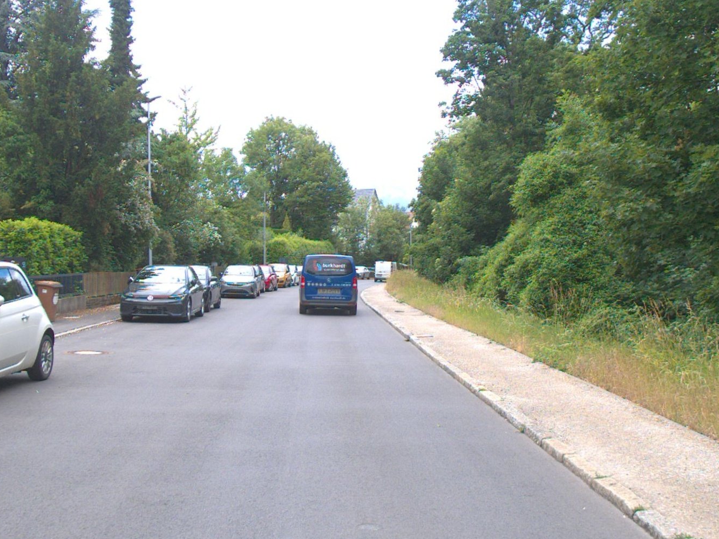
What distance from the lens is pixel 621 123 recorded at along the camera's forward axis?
1718 cm

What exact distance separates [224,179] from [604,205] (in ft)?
165

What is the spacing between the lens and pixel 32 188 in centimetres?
2561

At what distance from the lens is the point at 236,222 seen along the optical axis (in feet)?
197

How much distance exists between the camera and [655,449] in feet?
23.8

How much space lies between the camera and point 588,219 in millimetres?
25791

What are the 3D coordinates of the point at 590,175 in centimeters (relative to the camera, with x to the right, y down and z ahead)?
(408, -158, 1550)

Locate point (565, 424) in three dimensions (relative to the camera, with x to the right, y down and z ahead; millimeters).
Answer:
(1968, 1421, 8404)

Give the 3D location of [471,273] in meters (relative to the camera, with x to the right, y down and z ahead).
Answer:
(4.53, 0.14, 35.46)

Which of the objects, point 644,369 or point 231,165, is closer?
point 644,369

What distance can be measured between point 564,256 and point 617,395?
15.4m

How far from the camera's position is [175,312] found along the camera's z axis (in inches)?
880

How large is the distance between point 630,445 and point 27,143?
22.4 m

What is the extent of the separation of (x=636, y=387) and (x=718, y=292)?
33.4 feet

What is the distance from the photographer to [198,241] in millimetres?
46706

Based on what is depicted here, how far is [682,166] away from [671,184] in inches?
52.7

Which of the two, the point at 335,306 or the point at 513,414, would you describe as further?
the point at 335,306

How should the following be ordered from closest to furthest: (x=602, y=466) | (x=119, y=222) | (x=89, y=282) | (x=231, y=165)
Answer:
(x=602, y=466)
(x=89, y=282)
(x=119, y=222)
(x=231, y=165)

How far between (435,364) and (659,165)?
185 inches

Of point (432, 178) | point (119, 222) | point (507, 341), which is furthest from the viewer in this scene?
point (432, 178)

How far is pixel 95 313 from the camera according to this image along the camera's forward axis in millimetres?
24565

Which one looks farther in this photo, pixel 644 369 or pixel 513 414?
pixel 644 369

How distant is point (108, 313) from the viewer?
82.2ft
